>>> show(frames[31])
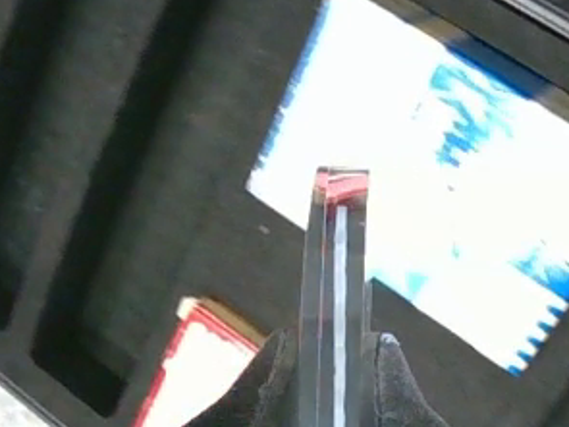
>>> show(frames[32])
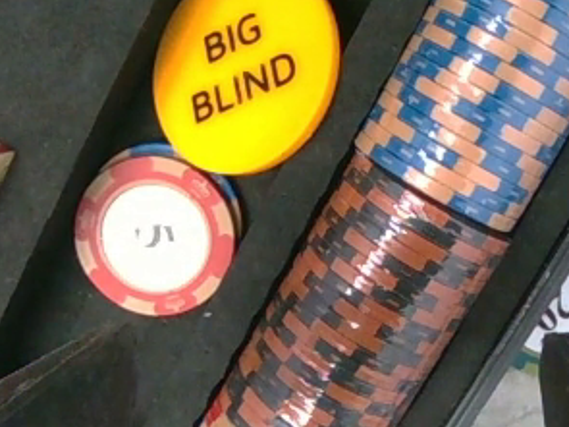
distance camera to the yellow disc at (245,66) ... 188 millimetres
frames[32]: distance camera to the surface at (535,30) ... 158 millimetres
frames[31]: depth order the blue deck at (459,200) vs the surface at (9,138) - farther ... the surface at (9,138)
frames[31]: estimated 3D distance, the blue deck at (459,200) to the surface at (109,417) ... 154 millimetres
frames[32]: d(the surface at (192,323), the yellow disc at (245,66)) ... 67 millimetres
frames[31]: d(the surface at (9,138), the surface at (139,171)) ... 54 millimetres
